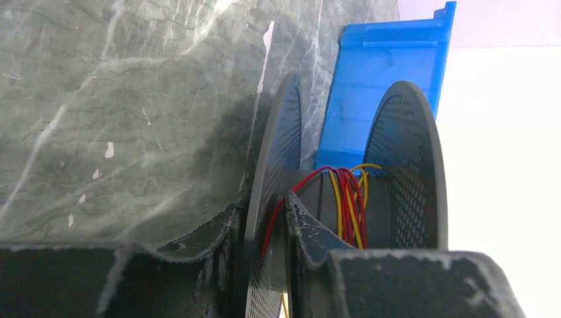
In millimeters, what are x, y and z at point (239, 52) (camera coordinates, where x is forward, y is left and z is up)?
(181, 25, 68)

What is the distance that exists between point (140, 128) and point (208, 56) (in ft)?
0.186

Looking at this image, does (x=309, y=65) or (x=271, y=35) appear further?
(x=309, y=65)

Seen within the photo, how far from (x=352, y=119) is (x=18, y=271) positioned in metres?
0.297

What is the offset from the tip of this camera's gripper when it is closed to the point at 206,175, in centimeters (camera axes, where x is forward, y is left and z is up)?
(2.4, 3.8, 0.9)

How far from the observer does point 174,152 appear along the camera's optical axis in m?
0.149

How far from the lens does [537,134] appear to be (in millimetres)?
641

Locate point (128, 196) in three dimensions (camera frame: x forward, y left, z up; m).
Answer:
(0.130, 0.069, -0.016)

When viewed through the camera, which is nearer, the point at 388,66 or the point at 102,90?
the point at 102,90

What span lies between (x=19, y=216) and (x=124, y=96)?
5.7cm

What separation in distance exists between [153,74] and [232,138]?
0.069 metres

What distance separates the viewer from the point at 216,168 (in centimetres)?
18.0

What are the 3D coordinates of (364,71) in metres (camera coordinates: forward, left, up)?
(0.311, -0.093, 0.098)

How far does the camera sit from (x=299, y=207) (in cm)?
11.4

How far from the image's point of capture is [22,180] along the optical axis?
0.095 meters

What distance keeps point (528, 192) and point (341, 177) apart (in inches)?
27.34

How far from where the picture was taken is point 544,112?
0.638m

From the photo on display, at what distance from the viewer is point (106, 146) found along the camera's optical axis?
117 mm

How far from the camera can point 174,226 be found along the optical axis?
158 mm

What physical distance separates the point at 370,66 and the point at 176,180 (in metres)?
0.246

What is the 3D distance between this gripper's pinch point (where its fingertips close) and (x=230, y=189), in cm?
5.5

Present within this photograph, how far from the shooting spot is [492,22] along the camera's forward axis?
601 mm

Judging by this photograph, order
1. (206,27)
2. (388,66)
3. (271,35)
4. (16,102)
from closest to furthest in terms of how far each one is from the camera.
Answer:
1. (16,102)
2. (206,27)
3. (271,35)
4. (388,66)

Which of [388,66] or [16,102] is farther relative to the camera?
[388,66]

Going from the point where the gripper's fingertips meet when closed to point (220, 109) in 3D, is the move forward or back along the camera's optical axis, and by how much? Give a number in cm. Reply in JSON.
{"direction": "forward", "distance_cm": 2.5}

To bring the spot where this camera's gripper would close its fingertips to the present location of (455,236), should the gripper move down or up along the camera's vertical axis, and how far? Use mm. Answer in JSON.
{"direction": "down", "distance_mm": 170}

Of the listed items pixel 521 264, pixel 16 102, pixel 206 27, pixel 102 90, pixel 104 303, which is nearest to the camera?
pixel 104 303
